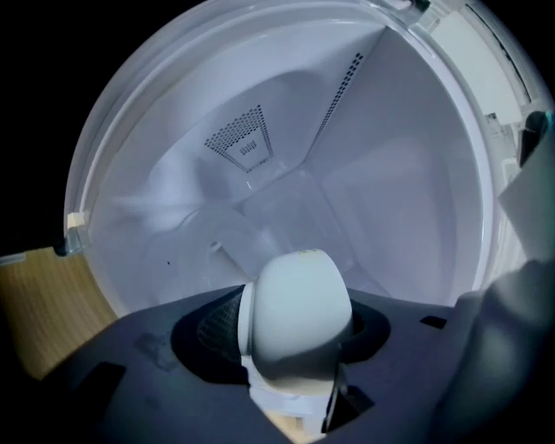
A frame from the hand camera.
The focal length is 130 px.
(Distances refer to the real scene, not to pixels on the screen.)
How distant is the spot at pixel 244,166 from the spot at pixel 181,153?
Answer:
10.1 cm
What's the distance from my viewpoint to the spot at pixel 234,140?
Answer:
10.7 cm
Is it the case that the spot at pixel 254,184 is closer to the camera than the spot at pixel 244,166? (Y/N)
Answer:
N
